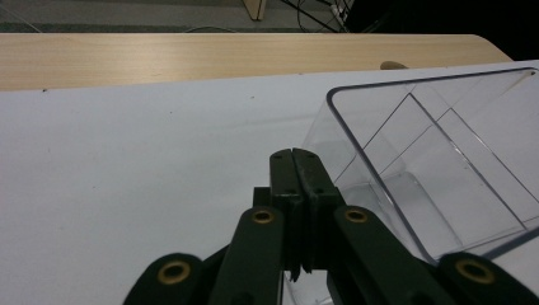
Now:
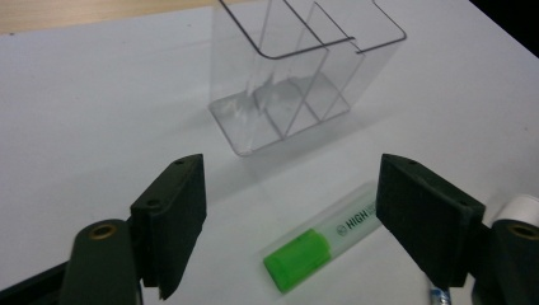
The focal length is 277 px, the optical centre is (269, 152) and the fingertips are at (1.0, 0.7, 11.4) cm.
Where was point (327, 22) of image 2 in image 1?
[460, 125]
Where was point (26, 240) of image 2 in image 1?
out of view
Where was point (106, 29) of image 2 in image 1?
[153, 93]
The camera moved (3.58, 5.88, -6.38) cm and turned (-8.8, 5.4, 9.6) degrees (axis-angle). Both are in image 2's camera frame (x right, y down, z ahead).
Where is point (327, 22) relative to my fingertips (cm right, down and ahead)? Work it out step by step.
Same point in image 1: (460, 125)
Lens distortion: small
Without the rotation = (460, 125) rotated by (8.8, -5.4, -9.6) degrees = (419, 55)
Disparity in x = 419 - 327 = 92 px
Pixels from centre = 419 - 269 = 150 px
Depth = (focal length * move right - pixels from centre * move ahead) / disparity = (277 * 3.58 - 150 * (-6.38)) / 92 = (991.66 - (-957)) / 92 = 1948.66 / 92 = 21.2 cm
Right of the camera ~ 4.5 cm
Down from the camera ~ -10.1 cm
Offset = (right, down, depth) - fingertips = (4.5, -10.1, 21.2) - (1.0, 0.7, 11.4) = (3.5, -10.8, 9.8) cm
Between the fingers? no
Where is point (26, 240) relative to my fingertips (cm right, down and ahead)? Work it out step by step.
Same point in image 1: out of view, so can't triangulate
Depth by eye ~ 16.1 cm
Right of the camera ~ -14.3 cm
Down from the camera ~ 5.2 cm
Offset = (right, down, depth) - fingertips = (-14.3, 5.2, 16.1) - (1.0, 0.7, 11.4) = (-15.3, 4.5, 4.7) cm
Between the fingers? no
